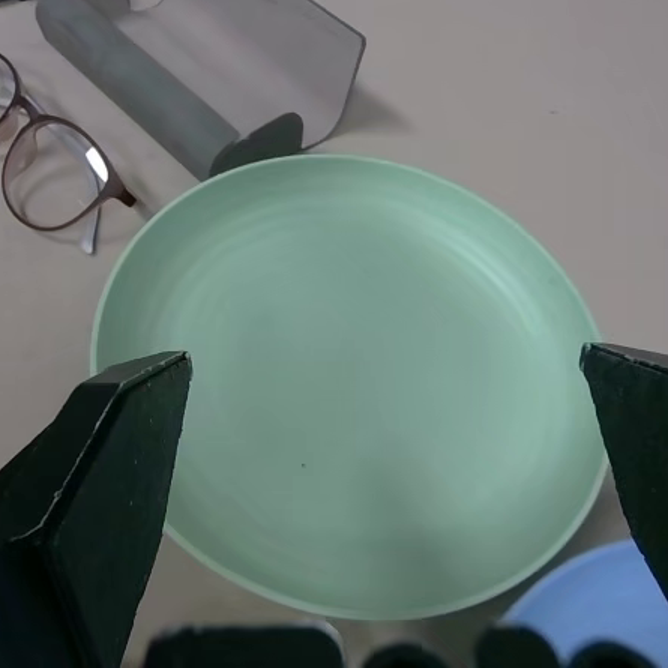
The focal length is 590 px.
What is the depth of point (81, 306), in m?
0.226
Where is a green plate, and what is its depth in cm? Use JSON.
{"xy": [391, 446], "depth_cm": 21.0}
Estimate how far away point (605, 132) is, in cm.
33.5
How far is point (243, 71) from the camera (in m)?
0.321
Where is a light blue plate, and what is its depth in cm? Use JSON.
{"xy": [587, 611], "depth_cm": 18.1}
